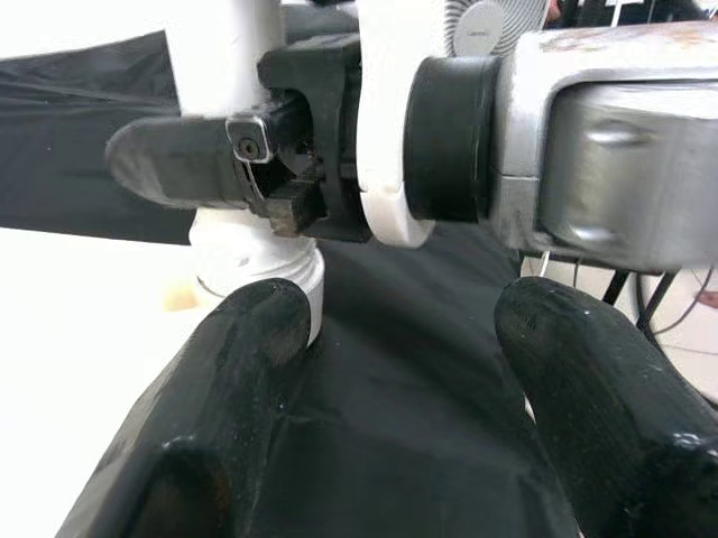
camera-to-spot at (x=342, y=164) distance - 12 centimetres
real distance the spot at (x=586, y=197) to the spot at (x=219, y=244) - 13 centimetres
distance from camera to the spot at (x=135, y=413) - 6 centimetres
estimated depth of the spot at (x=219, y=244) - 18 centimetres
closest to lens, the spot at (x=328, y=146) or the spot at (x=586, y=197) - the spot at (x=586, y=197)
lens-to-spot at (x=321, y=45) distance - 11 centimetres
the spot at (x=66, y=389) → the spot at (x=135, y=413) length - 16 centimetres
